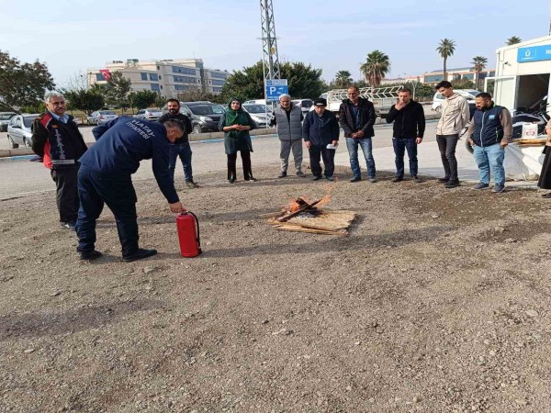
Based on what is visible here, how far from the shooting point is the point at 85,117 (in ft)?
144

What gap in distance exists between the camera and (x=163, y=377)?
2.58m

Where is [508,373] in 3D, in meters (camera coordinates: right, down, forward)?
(1.36, 0.97, 2.44)

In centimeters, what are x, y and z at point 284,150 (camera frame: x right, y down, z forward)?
(18, -116, 863)

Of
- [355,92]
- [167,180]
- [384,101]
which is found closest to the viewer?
[167,180]

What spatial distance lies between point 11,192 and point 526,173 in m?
9.87

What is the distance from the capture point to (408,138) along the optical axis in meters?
7.33

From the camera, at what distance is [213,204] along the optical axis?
687 centimetres

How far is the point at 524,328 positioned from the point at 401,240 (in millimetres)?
1939

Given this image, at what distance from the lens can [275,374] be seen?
8.35 feet

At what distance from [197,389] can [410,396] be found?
121cm

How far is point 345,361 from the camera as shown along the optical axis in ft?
8.65

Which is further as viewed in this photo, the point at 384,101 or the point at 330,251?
the point at 384,101

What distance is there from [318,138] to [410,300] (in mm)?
5111

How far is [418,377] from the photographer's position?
2.45 metres

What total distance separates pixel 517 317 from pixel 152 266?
328 cm

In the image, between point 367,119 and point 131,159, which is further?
point 367,119

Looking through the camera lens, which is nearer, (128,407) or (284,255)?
(128,407)

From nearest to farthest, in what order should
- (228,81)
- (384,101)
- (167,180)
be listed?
(167,180) < (384,101) < (228,81)

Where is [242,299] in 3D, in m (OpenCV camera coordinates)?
(-0.27, 0.78, 3.53)

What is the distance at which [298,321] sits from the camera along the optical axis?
3.13 metres

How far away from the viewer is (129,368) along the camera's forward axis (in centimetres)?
269

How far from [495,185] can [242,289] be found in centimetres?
478
